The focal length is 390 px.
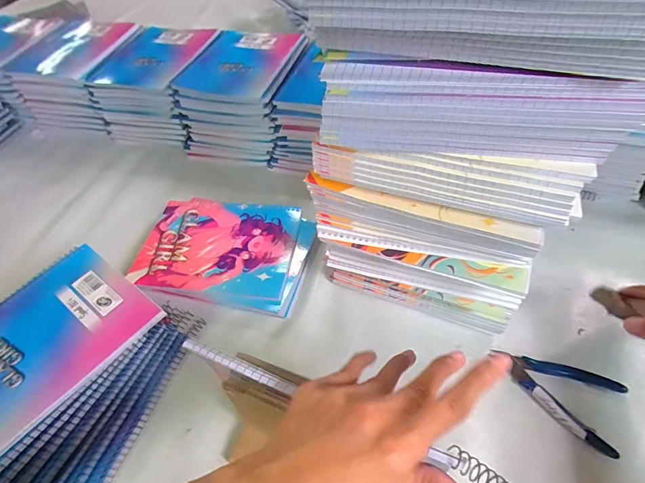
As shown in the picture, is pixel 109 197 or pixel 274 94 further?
pixel 109 197

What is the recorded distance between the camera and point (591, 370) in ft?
1.324

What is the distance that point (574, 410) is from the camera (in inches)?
14.74

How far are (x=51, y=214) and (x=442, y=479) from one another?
0.660 meters

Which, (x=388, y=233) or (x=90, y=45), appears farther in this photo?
(x=90, y=45)

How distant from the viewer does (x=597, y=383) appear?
391 mm

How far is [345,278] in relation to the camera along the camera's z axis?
1.542ft

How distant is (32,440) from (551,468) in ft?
1.471

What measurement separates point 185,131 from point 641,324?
65.2 cm

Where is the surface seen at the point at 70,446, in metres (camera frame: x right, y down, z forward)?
(-0.229, 0.187, 0.357)

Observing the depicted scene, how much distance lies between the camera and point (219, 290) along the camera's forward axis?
469 millimetres

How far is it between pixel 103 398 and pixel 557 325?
0.481 meters

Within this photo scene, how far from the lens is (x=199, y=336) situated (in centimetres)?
46.4

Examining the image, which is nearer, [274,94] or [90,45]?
[274,94]

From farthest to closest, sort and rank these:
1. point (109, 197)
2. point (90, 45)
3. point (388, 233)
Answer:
point (90, 45) → point (109, 197) → point (388, 233)

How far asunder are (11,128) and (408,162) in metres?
0.826

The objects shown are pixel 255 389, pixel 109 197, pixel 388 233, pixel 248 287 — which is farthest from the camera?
pixel 109 197

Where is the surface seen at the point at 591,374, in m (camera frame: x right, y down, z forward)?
(0.271, 0.134, 0.395)

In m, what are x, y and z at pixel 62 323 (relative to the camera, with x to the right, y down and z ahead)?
(-0.258, 0.081, 0.390)

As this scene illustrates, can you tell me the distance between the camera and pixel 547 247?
19.61 inches

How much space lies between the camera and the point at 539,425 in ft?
1.207

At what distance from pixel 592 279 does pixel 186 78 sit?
2.090 ft

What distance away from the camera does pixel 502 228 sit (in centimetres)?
29.9
